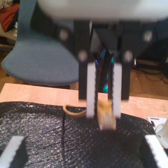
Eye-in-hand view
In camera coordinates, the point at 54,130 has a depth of 0.48 m.
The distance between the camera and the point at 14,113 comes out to 0.51 m.
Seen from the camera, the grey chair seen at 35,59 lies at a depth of 1.38 m.
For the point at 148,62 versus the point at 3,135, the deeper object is the point at 148,62.
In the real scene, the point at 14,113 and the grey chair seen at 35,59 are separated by 0.91 m, point to point.
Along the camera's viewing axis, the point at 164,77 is 2.50 m out.
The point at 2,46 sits 2.08 m from the camera.
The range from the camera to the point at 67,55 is 1.50 m.
